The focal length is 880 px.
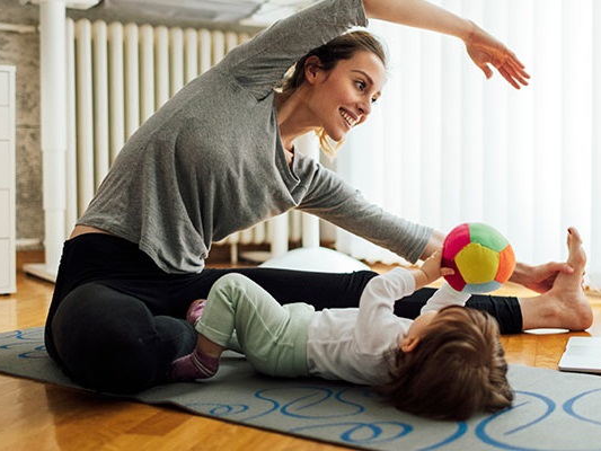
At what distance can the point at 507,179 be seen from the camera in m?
2.80

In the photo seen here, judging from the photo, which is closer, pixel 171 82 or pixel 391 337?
pixel 391 337

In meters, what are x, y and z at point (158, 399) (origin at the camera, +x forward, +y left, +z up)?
(1.36, 0.22, -0.27)

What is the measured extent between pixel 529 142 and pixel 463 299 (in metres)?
1.34

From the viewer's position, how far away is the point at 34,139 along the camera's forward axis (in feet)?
11.1

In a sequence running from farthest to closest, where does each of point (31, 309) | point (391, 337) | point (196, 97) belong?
point (31, 309), point (196, 97), point (391, 337)

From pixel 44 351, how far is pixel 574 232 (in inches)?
44.9

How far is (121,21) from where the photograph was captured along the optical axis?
3357 mm

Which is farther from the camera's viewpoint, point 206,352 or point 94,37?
point 94,37

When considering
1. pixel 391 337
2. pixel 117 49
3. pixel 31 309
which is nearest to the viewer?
pixel 391 337

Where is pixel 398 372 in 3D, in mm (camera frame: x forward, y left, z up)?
(1294, -145, -217)

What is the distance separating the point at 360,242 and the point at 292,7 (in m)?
0.94

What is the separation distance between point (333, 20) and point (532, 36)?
138 centimetres

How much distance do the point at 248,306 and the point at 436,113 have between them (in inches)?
73.1

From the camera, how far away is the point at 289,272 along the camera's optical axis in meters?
1.84

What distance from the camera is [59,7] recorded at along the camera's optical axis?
2961 millimetres

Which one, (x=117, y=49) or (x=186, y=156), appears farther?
(x=117, y=49)

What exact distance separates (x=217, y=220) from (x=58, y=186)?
60.3 inches

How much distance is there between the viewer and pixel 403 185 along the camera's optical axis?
327 centimetres

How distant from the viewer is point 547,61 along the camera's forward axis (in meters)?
2.67

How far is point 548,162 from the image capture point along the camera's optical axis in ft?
8.84

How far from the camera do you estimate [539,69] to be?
269 cm

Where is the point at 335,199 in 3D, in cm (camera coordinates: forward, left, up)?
(188, -8, 6)
